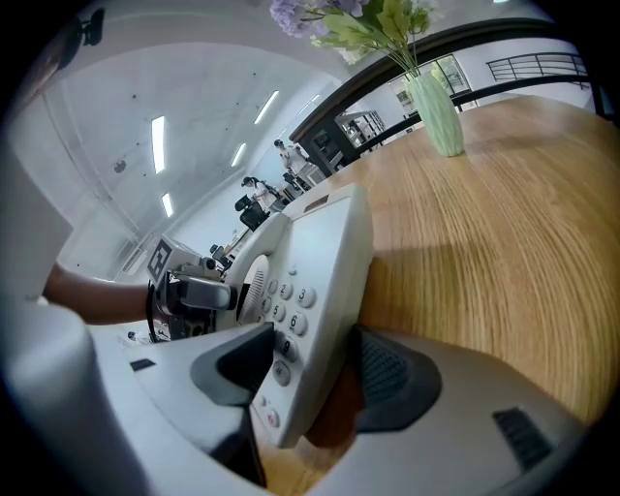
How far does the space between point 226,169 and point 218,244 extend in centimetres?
311.8

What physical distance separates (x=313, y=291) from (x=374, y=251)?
0.318 ft

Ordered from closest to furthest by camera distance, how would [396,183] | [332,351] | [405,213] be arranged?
[332,351], [405,213], [396,183]

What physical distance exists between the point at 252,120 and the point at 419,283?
619.7 cm

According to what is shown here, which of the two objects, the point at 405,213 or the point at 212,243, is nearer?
the point at 405,213

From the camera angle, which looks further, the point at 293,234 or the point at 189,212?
the point at 189,212

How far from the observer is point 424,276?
0.322 feet

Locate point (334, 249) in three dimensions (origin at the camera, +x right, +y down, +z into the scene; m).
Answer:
(0.014, -0.001, 0.095)

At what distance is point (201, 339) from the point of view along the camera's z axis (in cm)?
5.3

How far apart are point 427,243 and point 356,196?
0.081 metres

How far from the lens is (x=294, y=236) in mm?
129

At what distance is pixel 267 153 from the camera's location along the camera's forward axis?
4.843 metres

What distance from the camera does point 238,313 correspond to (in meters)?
0.127

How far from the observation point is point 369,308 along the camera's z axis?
115 mm

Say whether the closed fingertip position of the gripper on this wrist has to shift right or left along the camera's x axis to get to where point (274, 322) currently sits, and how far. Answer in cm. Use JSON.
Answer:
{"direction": "left", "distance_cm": 2.2}

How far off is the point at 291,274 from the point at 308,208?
0.064 meters

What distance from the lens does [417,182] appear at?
7.02 inches

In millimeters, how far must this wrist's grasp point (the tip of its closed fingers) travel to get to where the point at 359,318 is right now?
48

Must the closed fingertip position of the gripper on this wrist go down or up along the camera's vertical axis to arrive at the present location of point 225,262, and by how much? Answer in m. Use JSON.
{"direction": "down", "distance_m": 0.307}

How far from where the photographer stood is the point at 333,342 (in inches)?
3.09

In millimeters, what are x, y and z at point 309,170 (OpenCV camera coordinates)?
(-56, -1361, 2278)

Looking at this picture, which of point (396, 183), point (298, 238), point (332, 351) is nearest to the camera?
point (332, 351)

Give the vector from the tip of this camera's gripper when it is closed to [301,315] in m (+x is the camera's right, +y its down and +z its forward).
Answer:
(0.000, -0.012, -0.018)

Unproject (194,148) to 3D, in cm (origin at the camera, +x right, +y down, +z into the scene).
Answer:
(-328.6, -283.4, 289.5)

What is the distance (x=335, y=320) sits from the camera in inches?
3.19

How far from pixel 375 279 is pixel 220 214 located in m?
5.826
